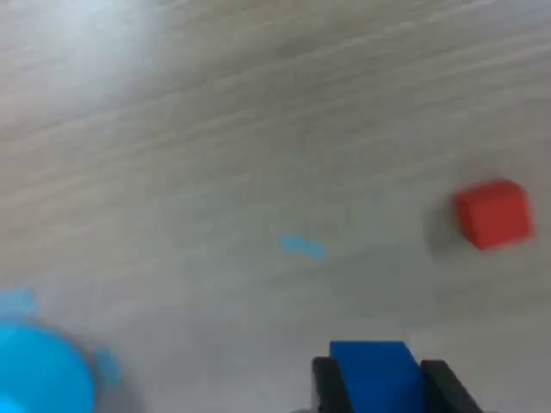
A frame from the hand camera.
Distance of the spot at pixel [395, 337] from the lens? Tell me briefly.
=> Roughly 289 mm.
I want to know how far the spot at pixel [471, 337] is from the camera. Tell me briefly.
=> Close to 289 mm.
In this picture, how far from the camera is the spot at pixel [323, 185]? Tell me briefly.
=> Roughly 260 mm.
What distance separates the spot at pixel [39, 329] from the camera? Answer in a sentence.
=> That's 281 mm.
From this vantage point, how far off is the spot at pixel [524, 126]? Answer in a sentence.
=> I'd estimate 253 mm.
What distance is the spot at pixel [520, 15] from the camera at? Tell me briefly.
=> Roughly 237 mm from the viewpoint.
what depth is the spot at pixel [435, 164] at
Answer in a sentence.
=> That's 258 mm.
Checking: how far is the spot at pixel [39, 329] from the spot at pixel [435, 164]? Tell me briefly.
=> Best guess: 221 mm.
